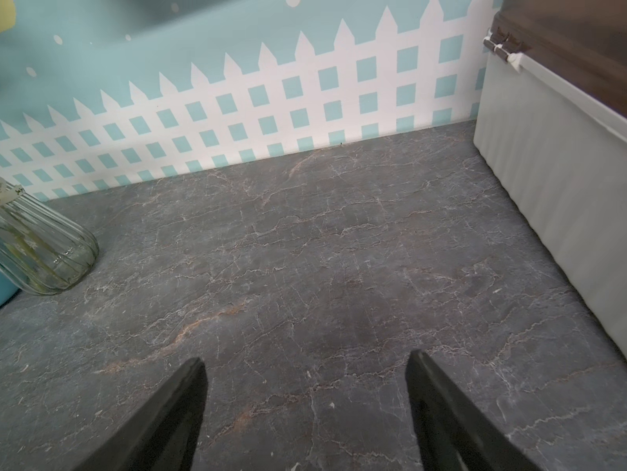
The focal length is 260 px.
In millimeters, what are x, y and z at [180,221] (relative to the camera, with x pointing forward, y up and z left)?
(424, 22, 220)

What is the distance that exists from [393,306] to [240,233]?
0.743 feet

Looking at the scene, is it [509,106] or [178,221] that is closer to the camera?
[509,106]

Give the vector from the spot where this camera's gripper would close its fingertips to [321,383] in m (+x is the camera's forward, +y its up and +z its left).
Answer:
(0.138, -0.072, -0.010)

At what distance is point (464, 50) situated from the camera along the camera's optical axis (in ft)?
1.32

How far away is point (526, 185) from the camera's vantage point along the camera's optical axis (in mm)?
274

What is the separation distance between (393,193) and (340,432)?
0.27m

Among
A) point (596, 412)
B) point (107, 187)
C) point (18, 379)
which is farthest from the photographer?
point (107, 187)

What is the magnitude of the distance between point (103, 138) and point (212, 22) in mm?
324

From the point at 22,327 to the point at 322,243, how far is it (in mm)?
426

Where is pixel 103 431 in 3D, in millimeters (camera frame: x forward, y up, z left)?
(243, -171, 198)

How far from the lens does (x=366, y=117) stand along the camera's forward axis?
477 millimetres

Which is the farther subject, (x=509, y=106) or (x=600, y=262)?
(x=509, y=106)

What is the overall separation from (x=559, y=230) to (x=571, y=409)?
0.13m

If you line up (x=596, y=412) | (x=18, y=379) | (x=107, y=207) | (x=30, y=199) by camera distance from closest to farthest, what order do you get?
(x=596, y=412) → (x=18, y=379) → (x=30, y=199) → (x=107, y=207)

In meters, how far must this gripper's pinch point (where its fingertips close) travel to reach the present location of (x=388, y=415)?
0.15

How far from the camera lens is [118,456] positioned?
2.25 inches

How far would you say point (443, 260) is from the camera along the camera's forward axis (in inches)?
11.24

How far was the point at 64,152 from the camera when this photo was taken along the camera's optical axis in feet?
1.74

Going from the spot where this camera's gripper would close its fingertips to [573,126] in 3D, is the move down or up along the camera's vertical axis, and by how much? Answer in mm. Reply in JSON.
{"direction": "up", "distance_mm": 124}

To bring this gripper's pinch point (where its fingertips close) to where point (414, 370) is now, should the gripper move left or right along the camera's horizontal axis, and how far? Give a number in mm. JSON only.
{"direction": "right", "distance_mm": 39}

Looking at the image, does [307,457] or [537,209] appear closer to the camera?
[307,457]

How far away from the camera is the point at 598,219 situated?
7.74 inches

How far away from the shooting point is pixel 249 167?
0.48 meters

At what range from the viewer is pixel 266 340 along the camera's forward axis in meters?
0.27

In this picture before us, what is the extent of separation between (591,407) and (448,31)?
1.426 feet

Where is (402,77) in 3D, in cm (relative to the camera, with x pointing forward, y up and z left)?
(43.0, 24.1, -14.4)
